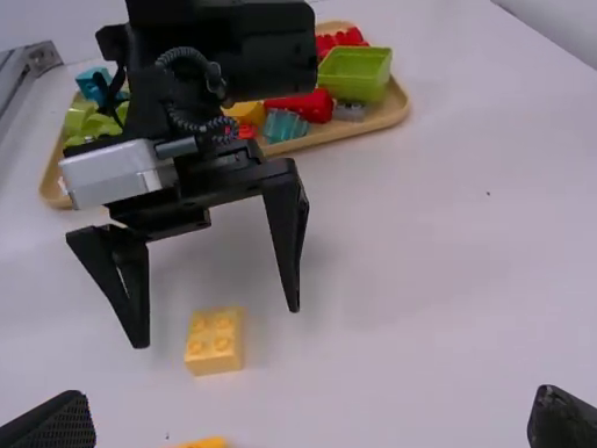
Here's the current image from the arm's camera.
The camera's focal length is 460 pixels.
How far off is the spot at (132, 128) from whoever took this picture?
Roughly 20.5 cm

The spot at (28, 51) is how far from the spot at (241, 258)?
Roughly 57.2 cm

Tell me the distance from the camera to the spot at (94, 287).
Roughly 35.8 cm

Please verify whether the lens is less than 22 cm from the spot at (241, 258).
No

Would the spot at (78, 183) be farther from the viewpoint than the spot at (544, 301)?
No

